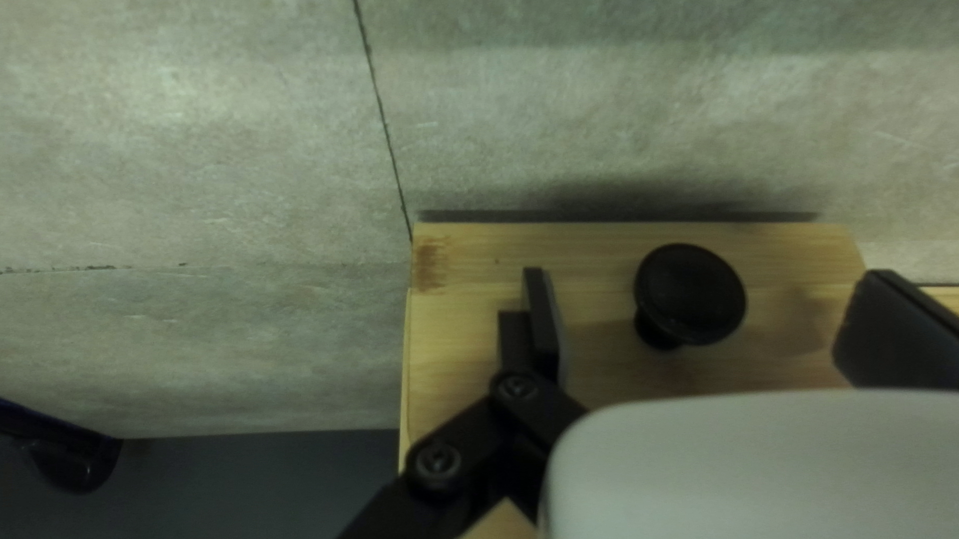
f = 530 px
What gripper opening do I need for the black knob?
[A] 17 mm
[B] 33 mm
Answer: B
